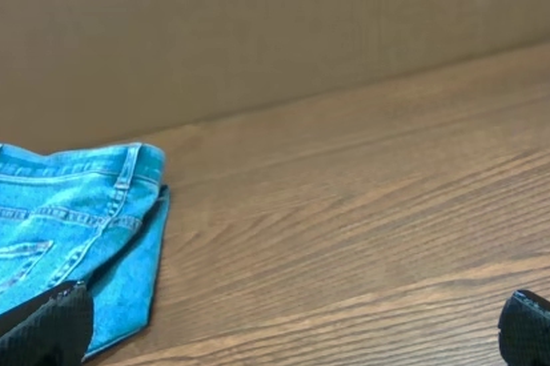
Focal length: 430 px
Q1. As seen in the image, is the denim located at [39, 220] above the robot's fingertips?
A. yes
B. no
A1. A.

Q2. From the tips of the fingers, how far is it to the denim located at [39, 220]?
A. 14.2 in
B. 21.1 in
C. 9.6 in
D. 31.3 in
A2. A.

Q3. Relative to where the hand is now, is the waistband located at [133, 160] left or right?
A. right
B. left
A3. B.

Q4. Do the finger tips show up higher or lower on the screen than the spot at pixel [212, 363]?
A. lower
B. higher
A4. B.

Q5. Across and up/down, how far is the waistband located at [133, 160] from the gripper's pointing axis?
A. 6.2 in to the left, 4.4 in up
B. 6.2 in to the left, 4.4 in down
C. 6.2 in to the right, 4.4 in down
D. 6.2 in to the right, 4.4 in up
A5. B.

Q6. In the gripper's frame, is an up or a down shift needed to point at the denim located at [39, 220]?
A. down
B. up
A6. A.

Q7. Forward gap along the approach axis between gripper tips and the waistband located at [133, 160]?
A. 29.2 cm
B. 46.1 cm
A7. A.

